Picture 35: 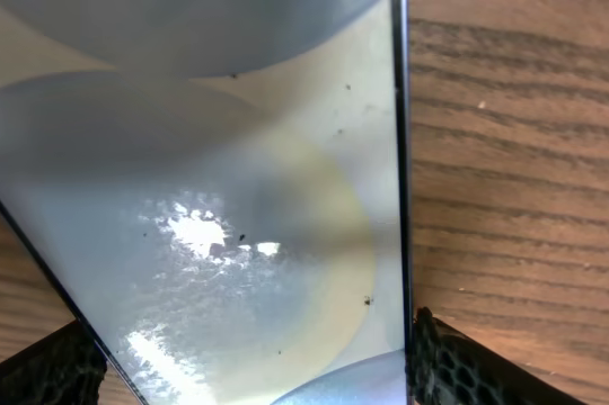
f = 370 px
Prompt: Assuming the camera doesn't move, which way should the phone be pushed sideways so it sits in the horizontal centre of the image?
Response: right

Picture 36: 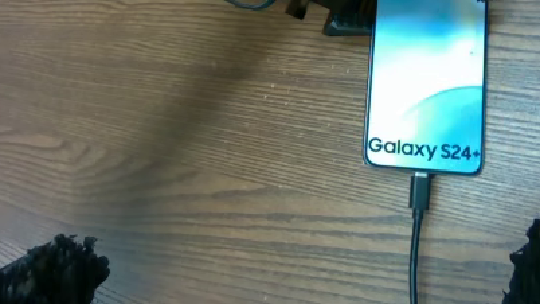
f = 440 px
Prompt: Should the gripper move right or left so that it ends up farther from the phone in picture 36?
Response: left

